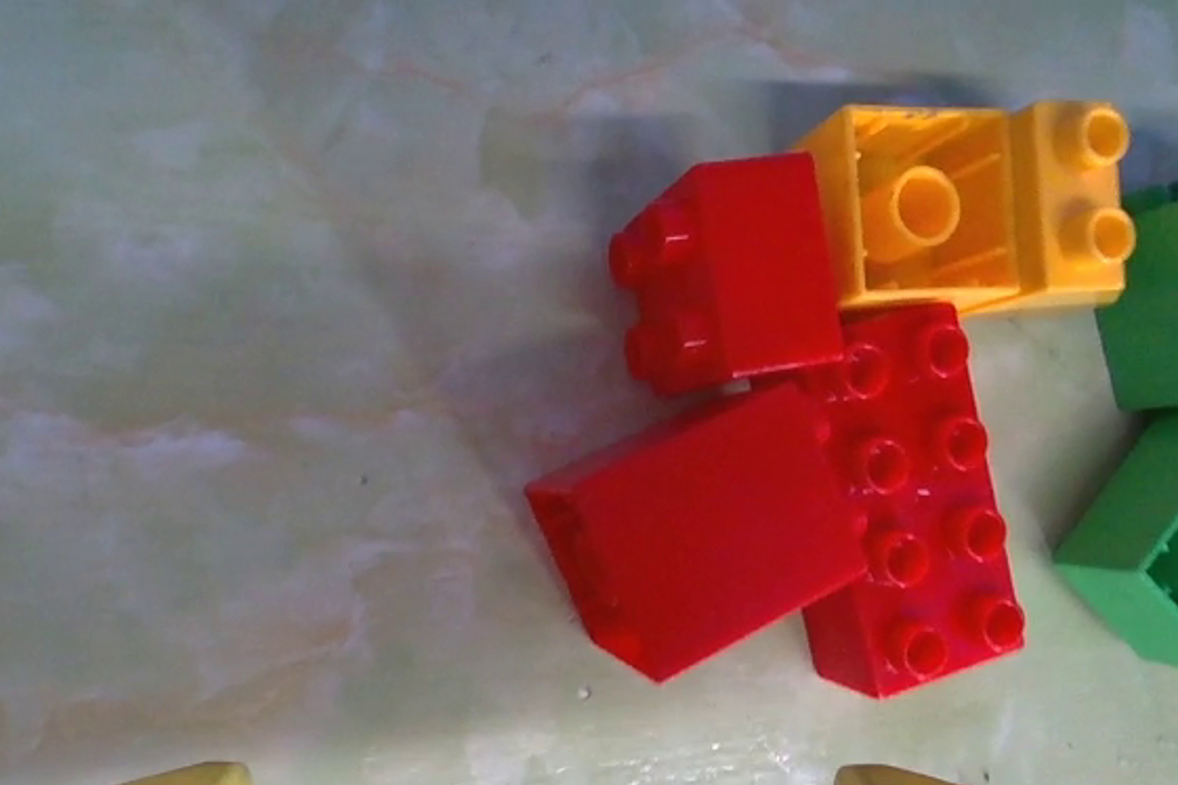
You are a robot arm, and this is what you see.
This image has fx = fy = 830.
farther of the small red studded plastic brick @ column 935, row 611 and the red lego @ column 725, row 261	small red studded plastic brick
